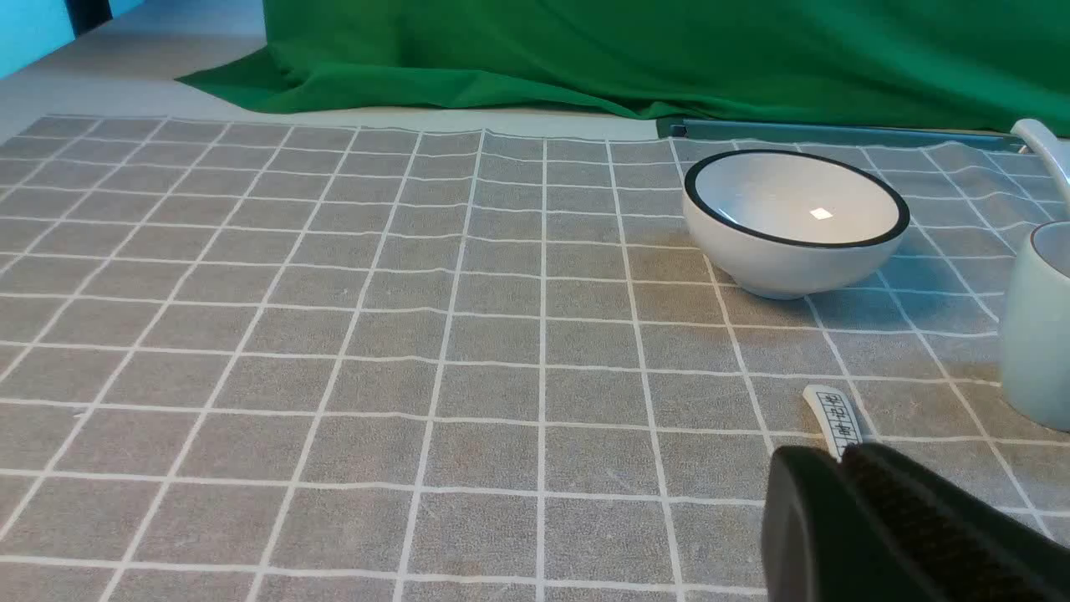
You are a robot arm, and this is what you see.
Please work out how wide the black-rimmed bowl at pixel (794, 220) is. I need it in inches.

4.2 inches.

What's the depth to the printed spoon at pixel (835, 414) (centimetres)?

32.9 centimetres.

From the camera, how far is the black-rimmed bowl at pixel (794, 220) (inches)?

17.3 inches.

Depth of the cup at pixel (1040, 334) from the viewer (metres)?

0.317 metres.

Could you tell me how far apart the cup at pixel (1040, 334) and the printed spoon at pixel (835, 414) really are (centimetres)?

8.9 centimetres.

